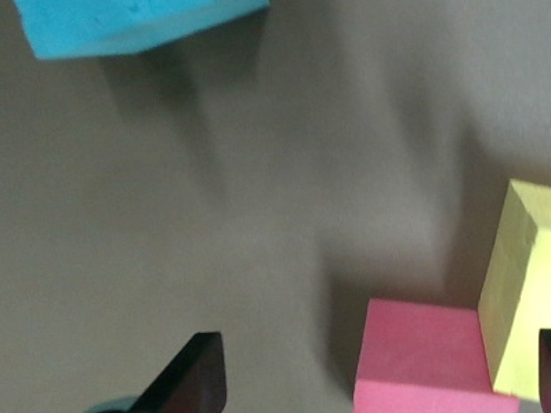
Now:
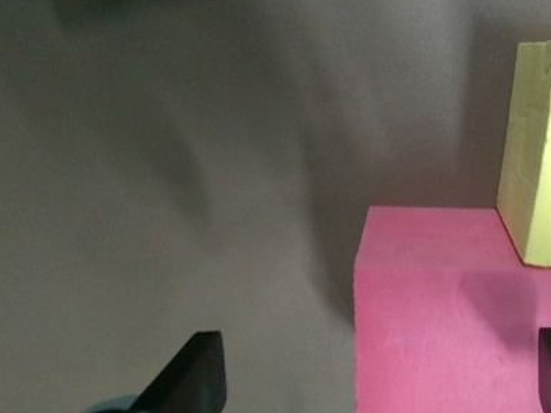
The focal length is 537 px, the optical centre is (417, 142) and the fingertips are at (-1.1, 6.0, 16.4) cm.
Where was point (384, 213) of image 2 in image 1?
[382, 309]
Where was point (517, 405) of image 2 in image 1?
out of view
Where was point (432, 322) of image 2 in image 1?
out of view
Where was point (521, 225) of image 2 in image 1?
[494, 350]
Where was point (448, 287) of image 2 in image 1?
[429, 402]
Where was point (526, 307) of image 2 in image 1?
out of view
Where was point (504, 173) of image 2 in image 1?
[487, 286]
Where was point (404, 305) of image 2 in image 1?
[393, 411]
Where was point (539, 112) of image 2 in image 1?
[518, 268]
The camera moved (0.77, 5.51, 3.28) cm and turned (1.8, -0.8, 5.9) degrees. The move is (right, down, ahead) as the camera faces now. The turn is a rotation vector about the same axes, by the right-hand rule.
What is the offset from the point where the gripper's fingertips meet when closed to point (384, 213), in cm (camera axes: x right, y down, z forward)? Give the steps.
Same point in image 1: (382, 309)
Lens distortion: small
Corrected for the turn = (382, 309) rotated by (-1.8, 0.8, -5.9) degrees = (408, 330)
Shift in y = 330 - 213 = 117 px
Pixels from centre = 330 - 142 = 188 px
Depth = (focal length · move down - pixels from centre · move ahead) / shift = (537 · 5.51 - 188 · 3.28) / 117 = (2958.87 - 616.64) / 117 = 2342.23 / 117 = 20.0 cm
Right of the camera = (x - centre x) · depth / focal length = (384 - 417) · 20.0 / 537 = -1.2 cm
Down from the camera = (y - centre y) · depth / focal length = (213 - 142) · 20.0 / 537 = 2.6 cm
Offset = (right, down, depth) - fingertips = (-1.2, 2.6, 20.0) - (-1.1, 6.0, 16.4) = (-0.1, -3.4, 3.6) cm
Between the fingers? no
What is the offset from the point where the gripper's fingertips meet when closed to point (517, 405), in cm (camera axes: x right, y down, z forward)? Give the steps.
Same point in image 1: out of view, so can't triangulate
Estimated depth ≈ 15.7 cm
Right of the camera = (x - centre x) · depth / focal length = (517 - 417) · 15.7 / 537 = 2.9 cm
Down from the camera = (y - centre y) · depth / focal length = (405 - 142) · 15.7 / 537 = 7.7 cm
Offset = (right, down, depth) - fingertips = (2.9, 7.7, 15.7) - (-1.1, 6.0, 16.4) = (4.0, 1.7, -0.7) cm
Between the fingers? maybe
